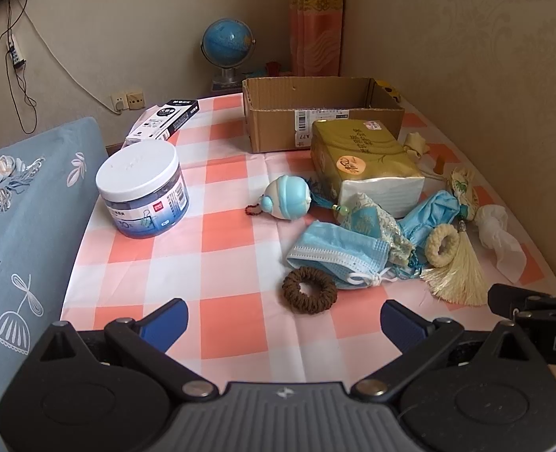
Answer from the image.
[INFO] camera-to-point (92, 242) distance (metres): 0.308
[INFO] which farther point (183, 336) or point (61, 61): point (61, 61)
[INFO] measured depth of point (526, 125) (metres): 0.277
[INFO] distance between point (526, 125) and point (183, 336) (metres): 0.479
[INFO] measured depth of point (363, 14) (metres): 0.669
